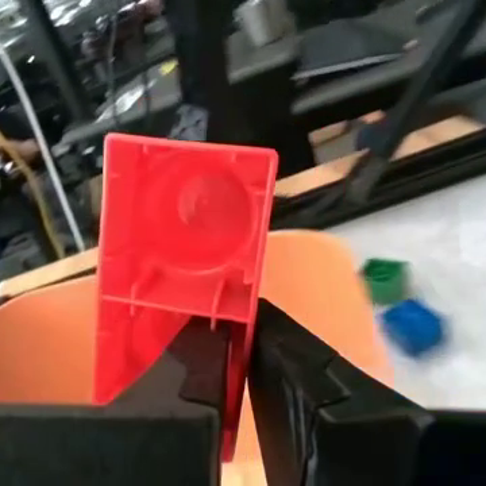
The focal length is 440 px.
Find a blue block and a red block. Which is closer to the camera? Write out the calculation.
Blue block: at (411, 321), depth: about 30.5 cm
Red block: at (188, 189), depth: about 8.6 cm
Comparison: 8.6 < 30.5
Answer: red block
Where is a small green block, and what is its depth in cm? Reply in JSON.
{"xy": [384, 272], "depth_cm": 35.2}
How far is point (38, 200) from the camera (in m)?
2.16
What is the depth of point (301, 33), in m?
0.89
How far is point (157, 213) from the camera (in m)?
0.09
